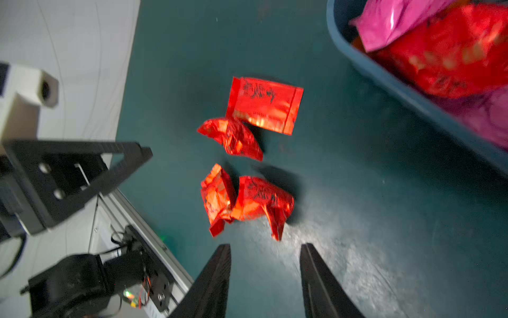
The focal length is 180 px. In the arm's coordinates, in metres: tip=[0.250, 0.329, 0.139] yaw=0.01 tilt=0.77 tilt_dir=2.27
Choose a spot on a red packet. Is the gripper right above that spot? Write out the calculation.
Red packet: at (263, 103)
Spot straight below the gripper: (316, 215)
Gap right in the image: about -0.057 m
Gap up in the image: about 0.130 m
Image right, in the arm's axes = (cos(yaw), sin(yaw)) = (cos(0.01), sin(0.01)) = (1.000, 0.010)
Image up, in the arm's axes = (-sin(yaw), cos(yaw)) = (-0.010, 1.000)
Move = gap right * image right + gap up * image up = -0.057 * (1.000, 0.010) + 0.130 * (-0.010, 1.000) = (-0.058, 0.129) m
New position = tip + move = (0.250, 0.329) + (-0.058, 0.129) = (0.192, 0.458) m
Distance to move = sqrt((-0.058)^2 + 0.129^2) = 0.141 m
Lined up (within 0.02 m)? 0.141 >= 0.02, so no
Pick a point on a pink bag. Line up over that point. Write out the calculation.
Pink bag: at (389, 18)
Spot straight below the gripper: (316, 215)
Gap right in the image: about 0.073 m
Gap up in the image: about 0.151 m
Image right, in the arm's axes = (cos(yaw), sin(yaw)) = (cos(0.01), sin(0.01)) = (1.000, 0.010)
Image up, in the arm's axes = (-sin(yaw), cos(yaw)) = (-0.010, 1.000)
Move = gap right * image right + gap up * image up = 0.073 * (1.000, 0.010) + 0.151 * (-0.010, 1.000) = (0.071, 0.152) m
New position = tip + move = (0.250, 0.329) + (0.071, 0.152) = (0.321, 0.481) m
Distance to move = sqrt(0.071^2 + 0.152^2) = 0.168 m
Lined up already (within 0.02 m)? 0.168 >= 0.02, so no
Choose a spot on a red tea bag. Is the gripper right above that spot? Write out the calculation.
Red tea bag: at (226, 130)
Spot straight below the gripper: (316, 215)
Gap right in the image: about -0.091 m
Gap up in the image: about 0.094 m
Image right, in the arm's axes = (cos(yaw), sin(yaw)) = (cos(0.01), sin(0.01)) = (1.000, 0.010)
Image up, in the arm's axes = (-sin(yaw), cos(yaw)) = (-0.010, 1.000)
Move = gap right * image right + gap up * image up = -0.091 * (1.000, 0.010) + 0.094 * (-0.010, 1.000) = (-0.092, 0.093) m
New position = tip + move = (0.250, 0.329) + (-0.092, 0.093) = (0.158, 0.422) m
Distance to move = sqrt((-0.092)^2 + 0.093^2) = 0.131 m
Lined up (within 0.02 m)? 0.131 >= 0.02, so no
